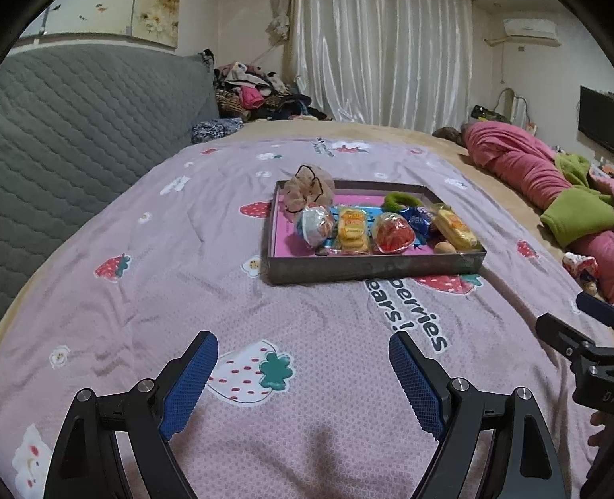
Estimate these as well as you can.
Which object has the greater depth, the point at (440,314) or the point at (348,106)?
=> point at (348,106)
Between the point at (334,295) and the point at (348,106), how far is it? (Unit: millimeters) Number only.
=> 2480
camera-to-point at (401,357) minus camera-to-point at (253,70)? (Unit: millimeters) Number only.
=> -1527
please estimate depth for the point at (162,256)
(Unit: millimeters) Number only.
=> 297
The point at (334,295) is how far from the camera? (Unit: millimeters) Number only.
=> 265
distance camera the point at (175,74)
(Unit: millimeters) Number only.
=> 855
